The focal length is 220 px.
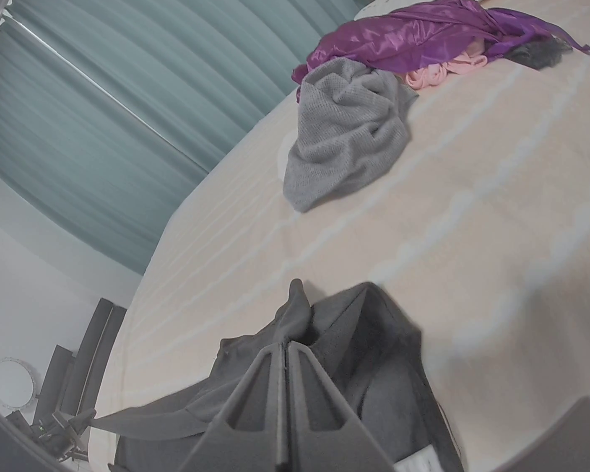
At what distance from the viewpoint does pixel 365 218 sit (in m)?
0.211

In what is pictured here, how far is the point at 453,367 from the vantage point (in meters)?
0.100

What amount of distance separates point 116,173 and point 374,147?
6.289 feet

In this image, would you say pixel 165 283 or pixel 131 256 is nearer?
pixel 165 283

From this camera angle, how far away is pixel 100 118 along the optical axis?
3.477 ft

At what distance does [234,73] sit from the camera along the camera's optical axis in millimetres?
1085

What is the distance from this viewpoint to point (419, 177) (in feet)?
0.624

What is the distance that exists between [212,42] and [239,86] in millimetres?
314

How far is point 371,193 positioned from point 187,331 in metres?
0.352

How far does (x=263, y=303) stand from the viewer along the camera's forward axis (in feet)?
0.797

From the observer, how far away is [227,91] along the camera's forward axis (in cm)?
115.1

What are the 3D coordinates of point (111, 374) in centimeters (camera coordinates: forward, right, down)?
(52.6, -64.0, 49.6)

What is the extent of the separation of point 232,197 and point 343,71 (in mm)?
411

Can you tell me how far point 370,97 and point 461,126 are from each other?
0.333 ft

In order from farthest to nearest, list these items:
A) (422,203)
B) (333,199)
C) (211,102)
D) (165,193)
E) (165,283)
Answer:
(165,193) → (211,102) → (165,283) → (333,199) → (422,203)

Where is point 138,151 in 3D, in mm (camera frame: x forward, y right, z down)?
(1286, -1130, -622)

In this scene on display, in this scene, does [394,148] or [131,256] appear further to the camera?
[131,256]

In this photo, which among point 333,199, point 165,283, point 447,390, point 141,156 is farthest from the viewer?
point 141,156

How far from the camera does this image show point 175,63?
979mm

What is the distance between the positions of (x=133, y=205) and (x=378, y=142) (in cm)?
199.0

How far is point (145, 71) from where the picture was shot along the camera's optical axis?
37.74 inches

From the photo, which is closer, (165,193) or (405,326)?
(405,326)

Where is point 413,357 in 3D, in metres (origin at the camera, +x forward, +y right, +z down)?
(0.112, 0.072, 0.072)
